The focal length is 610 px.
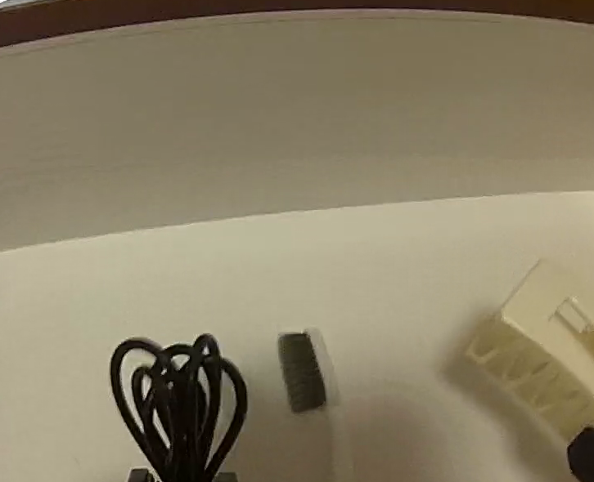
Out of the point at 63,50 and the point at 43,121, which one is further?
the point at 43,121

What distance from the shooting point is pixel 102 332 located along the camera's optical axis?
0.22m

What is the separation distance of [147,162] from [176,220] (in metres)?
0.04

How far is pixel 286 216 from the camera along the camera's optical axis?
255 millimetres

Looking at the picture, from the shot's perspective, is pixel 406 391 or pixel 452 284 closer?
pixel 406 391

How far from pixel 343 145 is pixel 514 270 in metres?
0.10

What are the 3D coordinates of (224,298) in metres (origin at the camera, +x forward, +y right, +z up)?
(0.231, -0.028, -0.022)

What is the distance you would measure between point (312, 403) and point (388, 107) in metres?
0.11

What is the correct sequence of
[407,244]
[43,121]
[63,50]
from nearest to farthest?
1. [63,50]
2. [43,121]
3. [407,244]

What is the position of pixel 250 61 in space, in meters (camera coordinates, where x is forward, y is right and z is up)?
(0.181, -0.013, 0.055)

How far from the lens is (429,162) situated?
0.802 ft

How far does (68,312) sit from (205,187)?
0.234 feet

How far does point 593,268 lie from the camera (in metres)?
0.26

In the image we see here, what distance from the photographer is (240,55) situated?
0.584ft

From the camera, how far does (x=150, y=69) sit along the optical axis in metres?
0.17

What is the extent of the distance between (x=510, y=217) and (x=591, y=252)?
4.5cm

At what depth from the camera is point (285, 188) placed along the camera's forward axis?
0.792 ft

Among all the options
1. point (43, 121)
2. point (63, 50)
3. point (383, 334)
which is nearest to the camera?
point (63, 50)

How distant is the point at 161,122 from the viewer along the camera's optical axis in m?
0.20

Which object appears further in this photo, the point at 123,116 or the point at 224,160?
the point at 224,160

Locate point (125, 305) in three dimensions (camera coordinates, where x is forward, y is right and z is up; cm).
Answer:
(22.5, -6.5, -2.4)

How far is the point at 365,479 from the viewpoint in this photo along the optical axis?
0.655 ft

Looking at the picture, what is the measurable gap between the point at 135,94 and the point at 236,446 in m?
0.12
